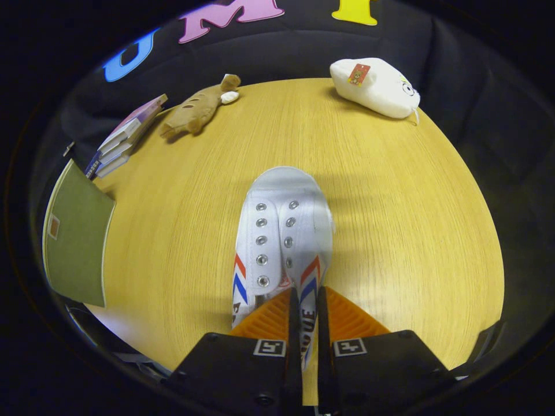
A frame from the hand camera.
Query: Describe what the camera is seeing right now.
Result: A fisheye view of a wooden tabletop with a white shoe in front of a gripper with orange fingers, plus plush toys, some books and a green object around it, and colourful letters on a dark backdrop.
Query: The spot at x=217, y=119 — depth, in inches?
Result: About 14.9 inches
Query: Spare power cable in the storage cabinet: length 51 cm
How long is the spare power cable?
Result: 51 cm
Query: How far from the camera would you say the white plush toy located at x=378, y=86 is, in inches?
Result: About 8.5 inches
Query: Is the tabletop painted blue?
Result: No, it's a light yellowish wood.
